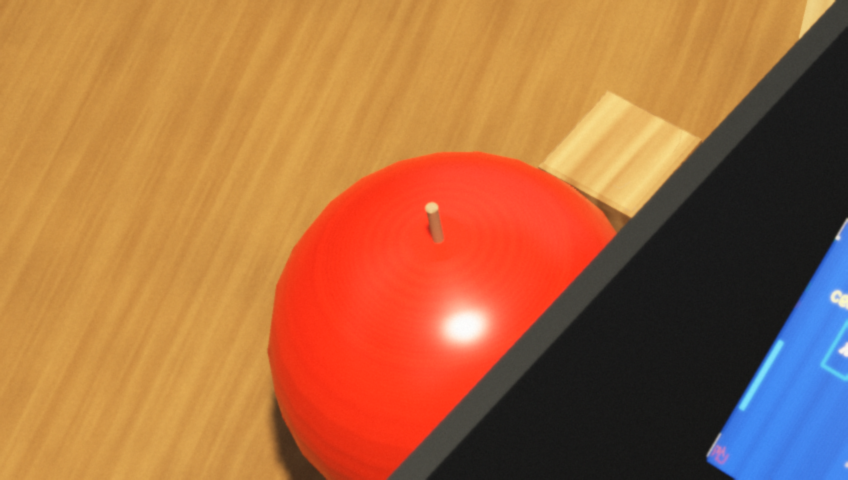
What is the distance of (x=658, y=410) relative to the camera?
53.5 centimetres

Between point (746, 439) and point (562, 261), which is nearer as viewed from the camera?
point (746, 439)

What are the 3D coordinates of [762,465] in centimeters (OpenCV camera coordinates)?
(5.2, 3.5, 43.4)

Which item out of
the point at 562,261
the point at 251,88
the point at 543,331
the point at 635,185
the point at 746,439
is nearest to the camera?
the point at 746,439

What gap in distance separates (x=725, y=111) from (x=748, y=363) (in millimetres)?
117

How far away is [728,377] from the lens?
1.819 feet

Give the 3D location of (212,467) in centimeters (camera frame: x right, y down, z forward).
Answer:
(-4.7, 5.0, 62.2)

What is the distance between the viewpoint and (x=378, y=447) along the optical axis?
1.832 ft

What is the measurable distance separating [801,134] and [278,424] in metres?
0.157

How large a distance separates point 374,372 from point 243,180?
126mm

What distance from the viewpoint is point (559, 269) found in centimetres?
55.9

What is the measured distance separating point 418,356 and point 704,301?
0.059m

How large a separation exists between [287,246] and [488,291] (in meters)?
0.112

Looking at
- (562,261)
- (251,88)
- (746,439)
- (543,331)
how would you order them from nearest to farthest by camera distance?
(746,439) < (543,331) < (562,261) < (251,88)

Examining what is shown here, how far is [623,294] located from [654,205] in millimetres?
17

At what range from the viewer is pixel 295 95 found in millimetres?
682

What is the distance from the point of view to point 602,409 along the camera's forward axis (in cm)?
51.4

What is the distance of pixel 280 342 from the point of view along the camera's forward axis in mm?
574

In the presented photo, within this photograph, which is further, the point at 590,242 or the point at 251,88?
the point at 251,88

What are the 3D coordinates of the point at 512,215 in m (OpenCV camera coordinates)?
(0.018, -0.005, 0.563)

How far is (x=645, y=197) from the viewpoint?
618mm

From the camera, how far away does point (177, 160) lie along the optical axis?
675mm

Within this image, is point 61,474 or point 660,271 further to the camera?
point 61,474
